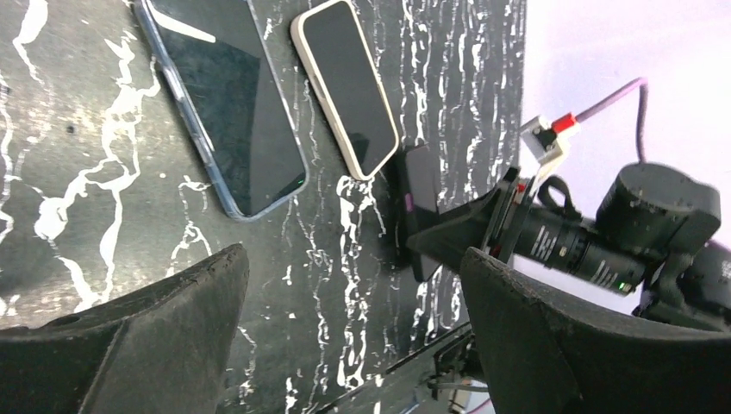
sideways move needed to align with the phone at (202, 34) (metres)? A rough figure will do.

0.09 m left

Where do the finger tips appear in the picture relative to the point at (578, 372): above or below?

above

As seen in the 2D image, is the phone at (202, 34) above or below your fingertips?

above

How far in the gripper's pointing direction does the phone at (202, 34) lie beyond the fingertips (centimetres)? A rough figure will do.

approx. 14 cm

